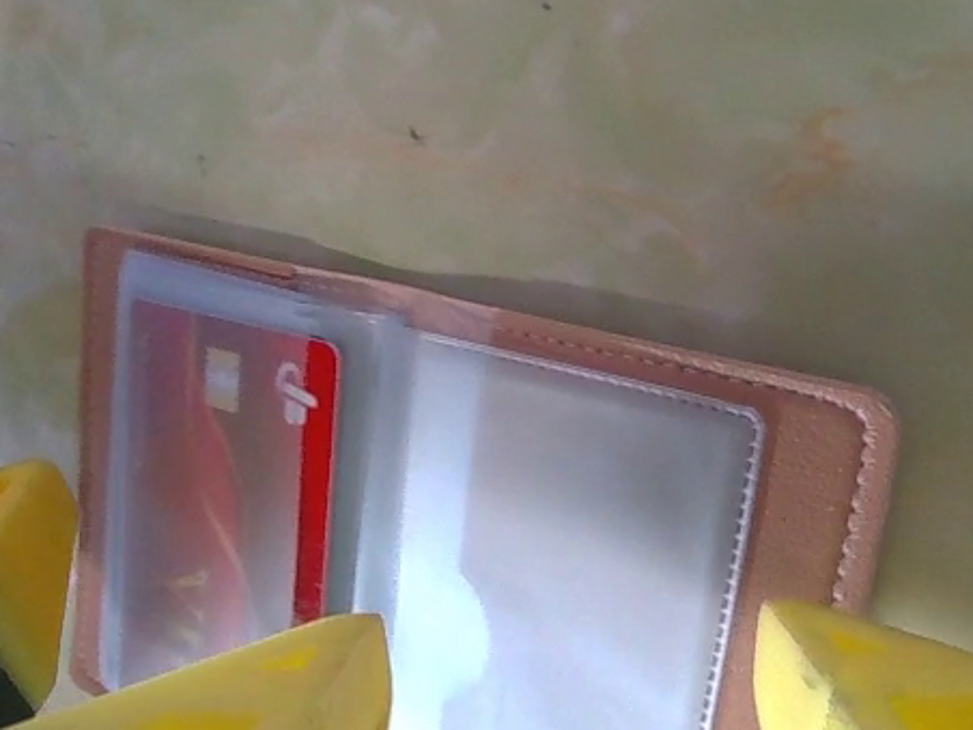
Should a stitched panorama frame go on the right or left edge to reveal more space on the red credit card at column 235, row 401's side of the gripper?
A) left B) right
A)
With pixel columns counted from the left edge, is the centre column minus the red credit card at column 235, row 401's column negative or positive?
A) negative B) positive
B)
